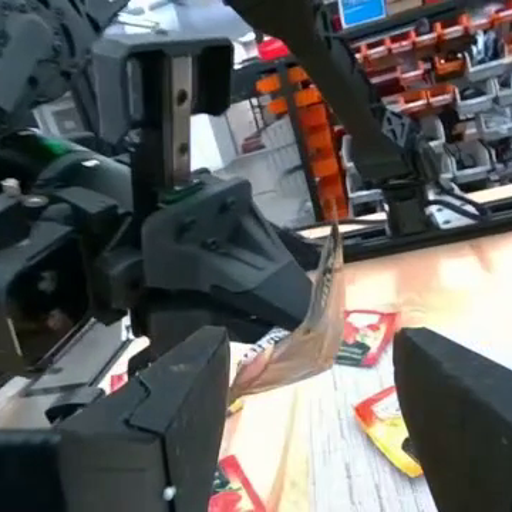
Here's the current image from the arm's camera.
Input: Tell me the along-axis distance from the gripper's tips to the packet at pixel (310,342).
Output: ~3.8 centimetres
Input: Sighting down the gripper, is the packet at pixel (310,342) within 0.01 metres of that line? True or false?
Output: false
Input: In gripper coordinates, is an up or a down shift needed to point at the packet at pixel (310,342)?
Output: down
